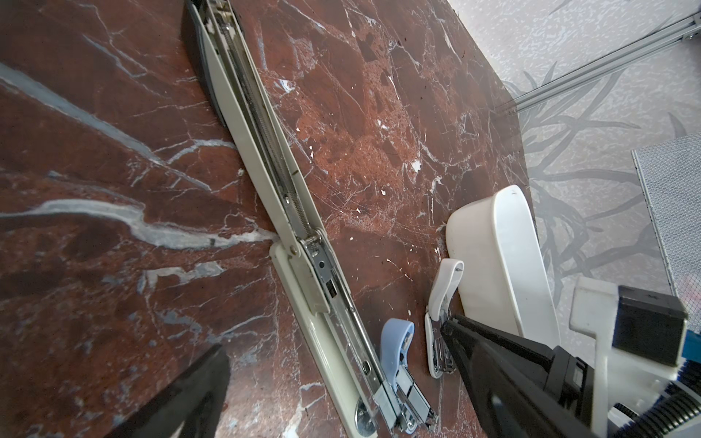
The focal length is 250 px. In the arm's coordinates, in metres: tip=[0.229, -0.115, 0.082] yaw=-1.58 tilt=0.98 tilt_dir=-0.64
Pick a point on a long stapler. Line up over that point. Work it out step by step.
Long stapler: pixel (265, 163)
Spot straight below the gripper: (263, 335)
Gap right in the picture ≈ -0.019 m
Gap up in the picture ≈ 0.090 m
Picture right, in the arm's axes = (cos(yaw), sin(yaw)) = (cos(-1.58), sin(-1.58)) = (-0.009, -1.000)
Picture up, in the arm's axes = (-sin(yaw), cos(yaw)) = (1.000, -0.009)
Move = gap right · picture right + gap up · picture up = -0.019 · (-0.009, -1.000) + 0.090 · (1.000, -0.009) = (0.090, 0.018) m
Goal = tip + move = (0.229, -0.115) + (0.090, 0.018) = (0.319, -0.097) m
Length of the move = √(0.090² + 0.018²) = 0.092 m
Already lined up (within 0.02 m)? 0.092 ≥ 0.02, so no
